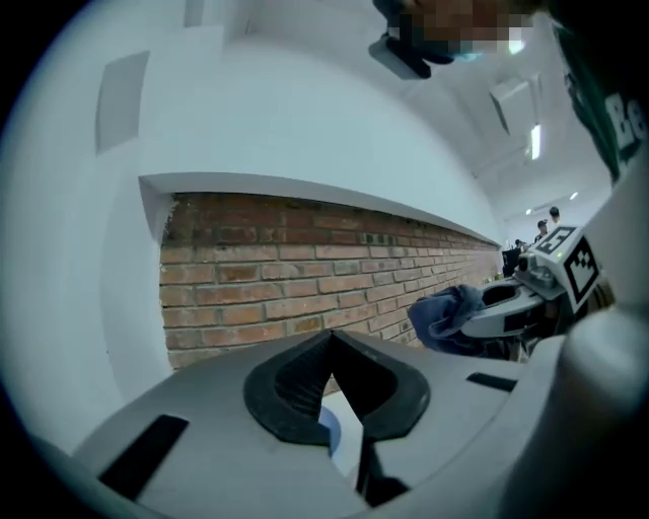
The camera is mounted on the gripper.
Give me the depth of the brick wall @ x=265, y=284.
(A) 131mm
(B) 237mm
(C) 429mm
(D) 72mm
(C)

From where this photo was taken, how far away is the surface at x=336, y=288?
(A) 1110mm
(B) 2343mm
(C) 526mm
(C)

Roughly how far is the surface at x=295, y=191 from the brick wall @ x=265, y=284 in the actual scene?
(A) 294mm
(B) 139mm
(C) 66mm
(A)

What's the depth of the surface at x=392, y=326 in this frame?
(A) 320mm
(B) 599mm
(B)

